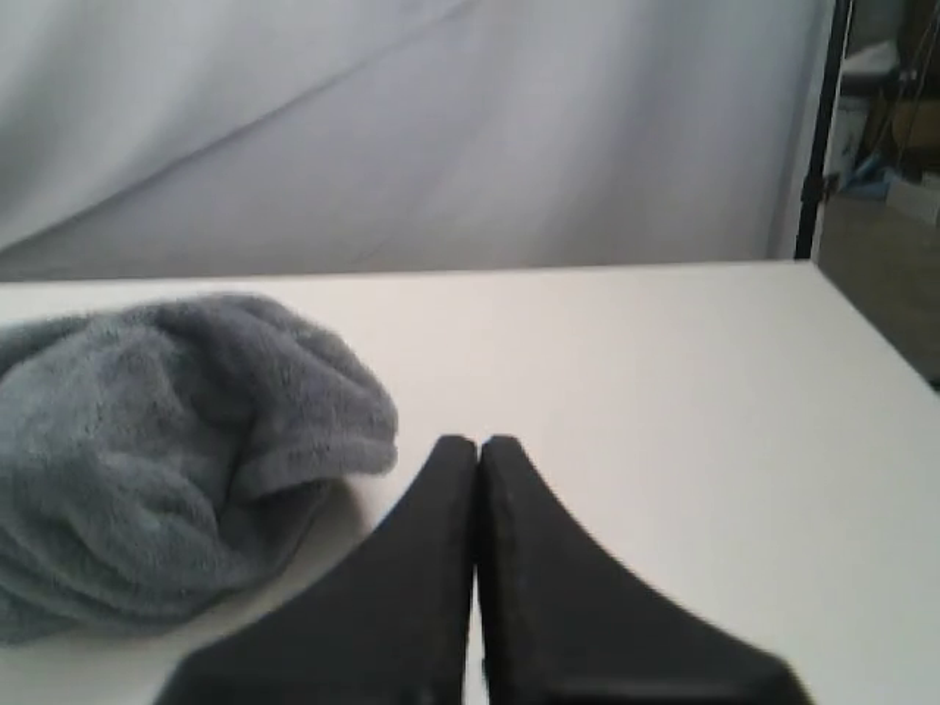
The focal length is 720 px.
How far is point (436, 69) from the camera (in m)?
1.12
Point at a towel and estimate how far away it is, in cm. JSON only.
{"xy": [163, 442], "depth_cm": 33.7}
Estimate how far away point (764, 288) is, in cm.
67.5
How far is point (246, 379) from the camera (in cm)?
35.2
